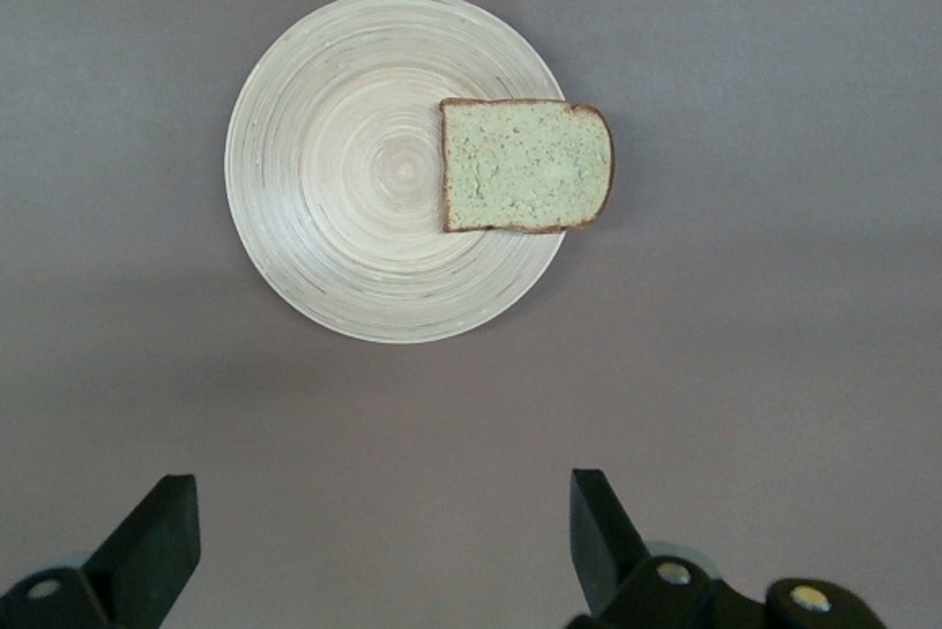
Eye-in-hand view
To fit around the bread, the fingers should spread 14.0 centimetres.
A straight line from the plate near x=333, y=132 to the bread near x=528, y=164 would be 17.4 centimetres long.
